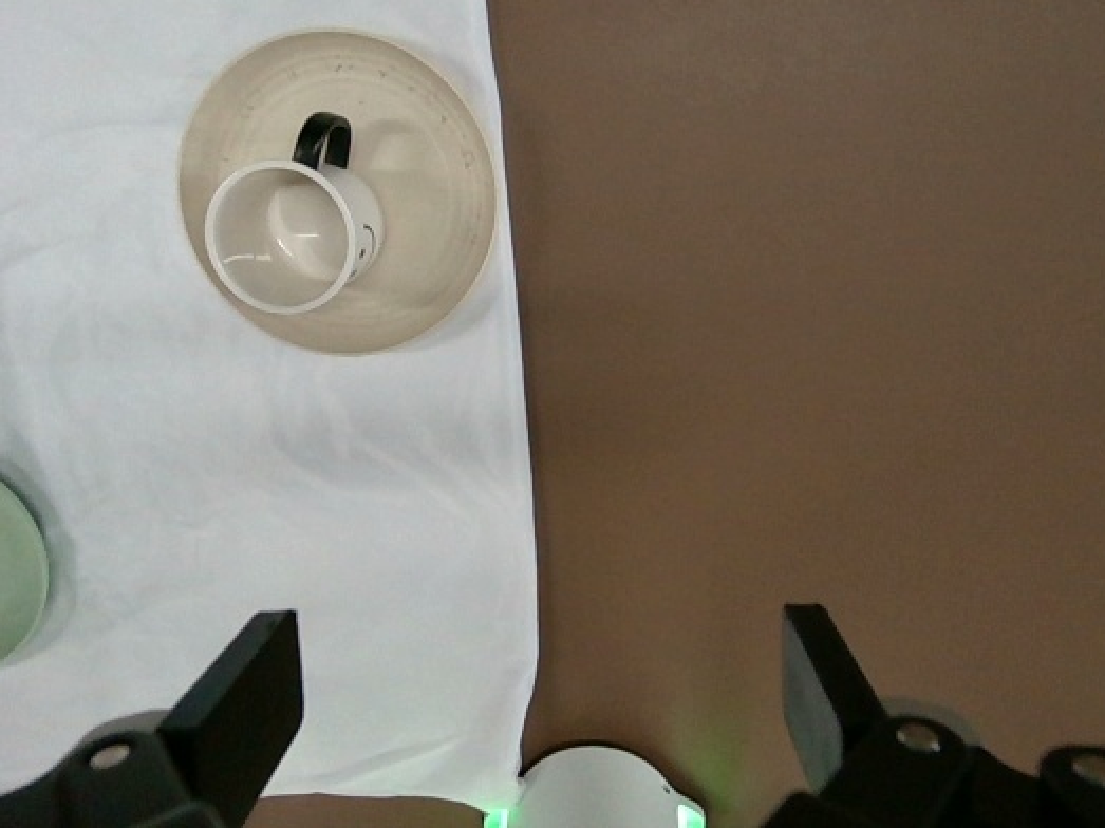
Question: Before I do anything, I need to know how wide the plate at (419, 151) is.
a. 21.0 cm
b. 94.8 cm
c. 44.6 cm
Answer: a

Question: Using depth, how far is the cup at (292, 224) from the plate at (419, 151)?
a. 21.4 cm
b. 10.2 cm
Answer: b

